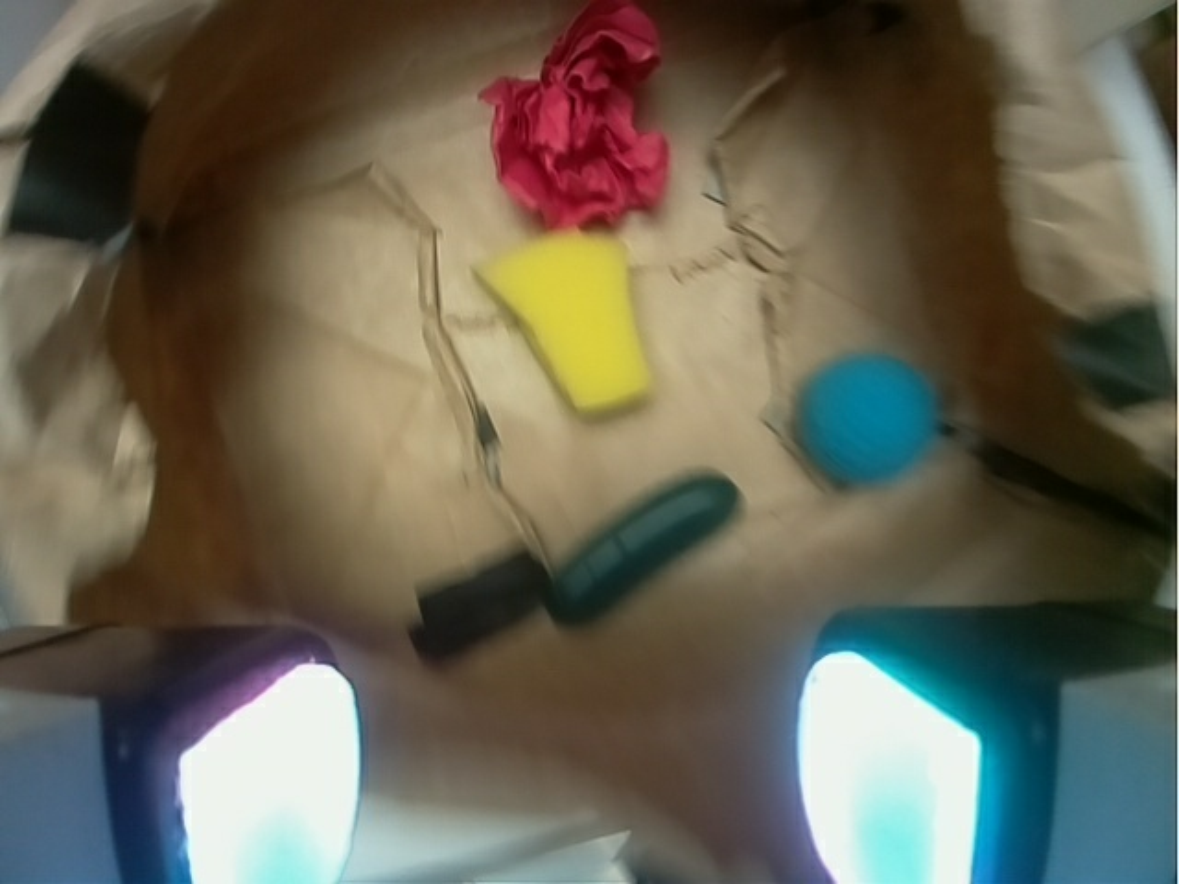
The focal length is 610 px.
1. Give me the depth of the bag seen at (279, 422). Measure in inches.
about 8.4 inches
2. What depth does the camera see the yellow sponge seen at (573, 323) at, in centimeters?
about 18.4 centimeters
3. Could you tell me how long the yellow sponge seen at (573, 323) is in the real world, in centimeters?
about 5.9 centimeters
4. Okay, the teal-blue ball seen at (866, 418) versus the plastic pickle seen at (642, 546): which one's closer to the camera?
the teal-blue ball
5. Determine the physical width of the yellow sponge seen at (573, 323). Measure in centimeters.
about 3.6 centimeters
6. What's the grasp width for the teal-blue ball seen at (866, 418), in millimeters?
about 42 millimeters
